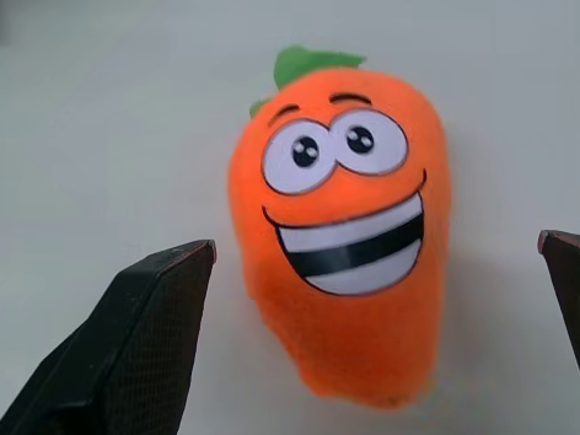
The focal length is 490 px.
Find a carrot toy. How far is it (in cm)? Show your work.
Pixel: (340, 177)
Endpoints: (232, 216), (447, 238)
Size in pixels = sqrt((447 - 232)^2 + (238 - 216)^2) = 216 px
Actual size ≈ 5.8 cm
Depth = focal length * actual size / size in pixels = 490 * 5.8 / 216 = 13.2 cm
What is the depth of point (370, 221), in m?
0.119
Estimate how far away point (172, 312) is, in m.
0.078
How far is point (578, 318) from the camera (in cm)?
8.9
